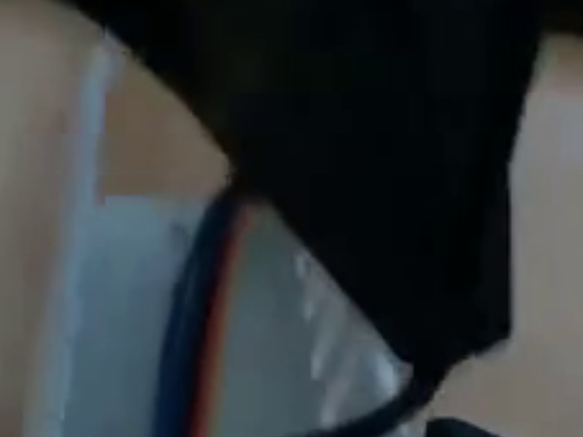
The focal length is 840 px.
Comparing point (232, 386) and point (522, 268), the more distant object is point (522, 268).
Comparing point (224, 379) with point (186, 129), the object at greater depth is point (186, 129).
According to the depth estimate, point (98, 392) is 16.5 cm from the camera.
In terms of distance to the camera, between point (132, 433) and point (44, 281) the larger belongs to point (44, 281).
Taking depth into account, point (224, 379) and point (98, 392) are 2.7 cm apart.
